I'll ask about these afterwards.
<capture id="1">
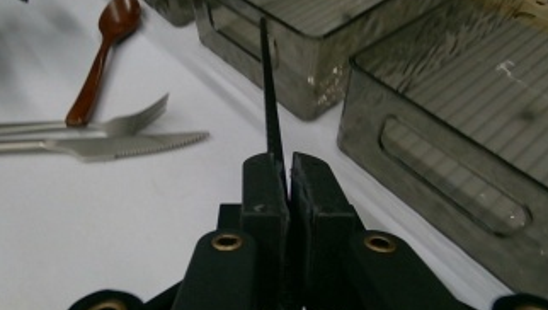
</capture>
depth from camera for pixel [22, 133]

The depth is 11 inches.

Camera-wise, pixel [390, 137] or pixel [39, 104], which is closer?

Pixel [390, 137] is closer.

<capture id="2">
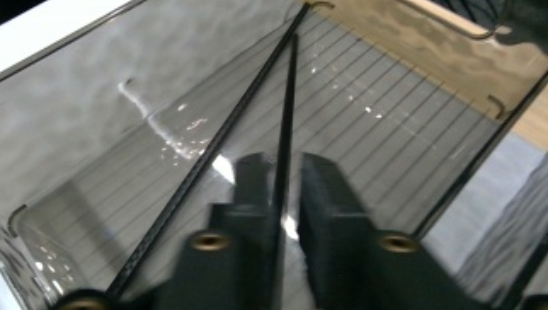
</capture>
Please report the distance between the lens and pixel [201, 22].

That's 8 inches.

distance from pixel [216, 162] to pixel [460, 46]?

Straight line: 6 inches.

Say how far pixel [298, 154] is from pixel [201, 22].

roughly 4 inches

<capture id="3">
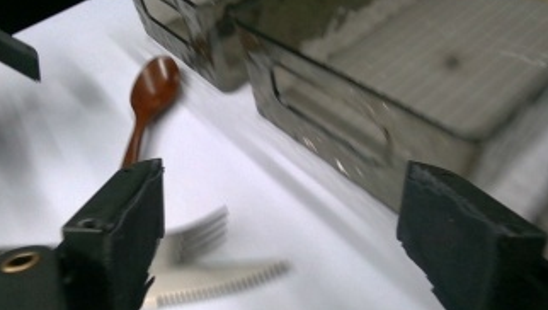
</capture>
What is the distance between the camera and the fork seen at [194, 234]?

Somewhere near 8 inches.

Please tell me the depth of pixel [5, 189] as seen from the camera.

About 10 inches.

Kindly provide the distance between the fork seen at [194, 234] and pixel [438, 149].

Just about 5 inches.

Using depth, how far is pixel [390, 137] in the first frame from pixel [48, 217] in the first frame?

About 9 inches apart.

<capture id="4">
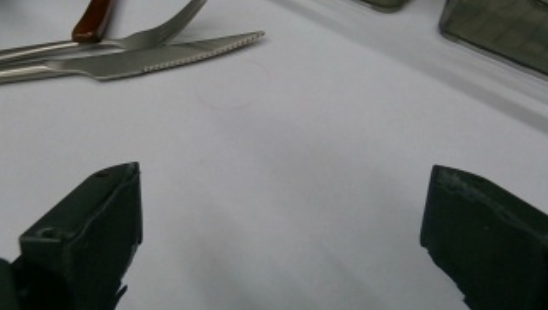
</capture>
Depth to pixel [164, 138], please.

7 inches from the camera.

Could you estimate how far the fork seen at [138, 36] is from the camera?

It's roughly 9 inches from the lens.

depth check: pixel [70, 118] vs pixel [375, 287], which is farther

Farther: pixel [70, 118]

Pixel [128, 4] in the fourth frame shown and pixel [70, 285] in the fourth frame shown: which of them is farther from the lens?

pixel [128, 4] in the fourth frame shown

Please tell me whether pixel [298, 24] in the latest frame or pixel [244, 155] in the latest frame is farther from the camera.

Probably pixel [298, 24] in the latest frame.

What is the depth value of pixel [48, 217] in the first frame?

Pixel [48, 217] in the first frame sits about 9 inches away.

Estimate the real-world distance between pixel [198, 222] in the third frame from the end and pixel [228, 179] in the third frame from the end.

My estimate is 1 inch.

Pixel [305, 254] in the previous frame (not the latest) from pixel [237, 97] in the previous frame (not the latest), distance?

Around 6 inches.

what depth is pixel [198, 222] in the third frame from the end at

The camera is 7 inches from pixel [198, 222] in the third frame from the end.

